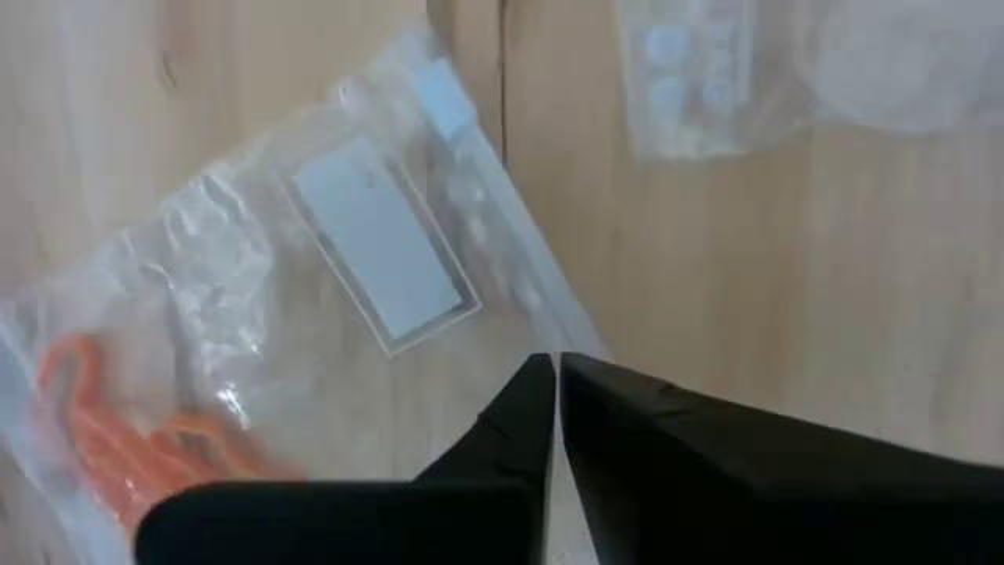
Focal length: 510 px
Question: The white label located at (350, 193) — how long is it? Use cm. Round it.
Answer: 5 centimetres

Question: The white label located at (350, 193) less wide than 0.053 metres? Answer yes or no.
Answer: Yes

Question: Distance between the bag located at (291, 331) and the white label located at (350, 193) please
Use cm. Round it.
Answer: 4 centimetres

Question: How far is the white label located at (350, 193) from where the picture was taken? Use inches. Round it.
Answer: 5 inches

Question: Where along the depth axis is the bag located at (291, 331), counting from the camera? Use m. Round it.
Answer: 0.13 metres

